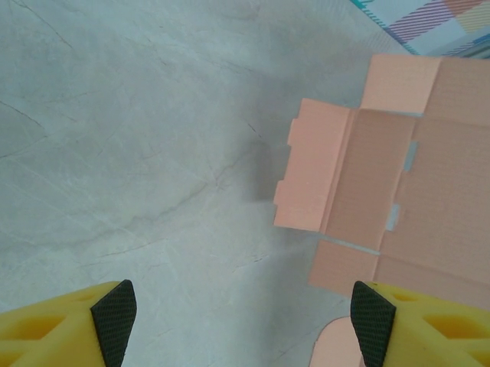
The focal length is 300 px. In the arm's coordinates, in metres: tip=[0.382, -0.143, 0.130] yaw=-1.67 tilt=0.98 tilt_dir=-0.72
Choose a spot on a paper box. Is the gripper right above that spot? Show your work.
Paper box: at (383, 191)
Where the gripper would land: (116, 287)
Error right in the image ≈ 0.132 m
Error up in the image ≈ 0.059 m
Image right, in the arm's axes = (cos(yaw), sin(yaw)) = (cos(-1.67), sin(-1.67)) = (-0.099, -0.995)
Image up, in the arm's axes = (-sin(yaw), cos(yaw)) = (0.995, -0.099)
Move = error right × image right + error up × image up = 0.132 × (-0.099, -0.995) + 0.059 × (0.995, -0.099) = (0.046, -0.137) m
Target = tip + move = (0.382, -0.143) + (0.046, -0.137) = (0.428, -0.280) m
Length of the move = √(0.046² + (-0.137)²) = 0.145 m
Lined up (within 0.02 m)? 0.145 ≥ 0.02, so no
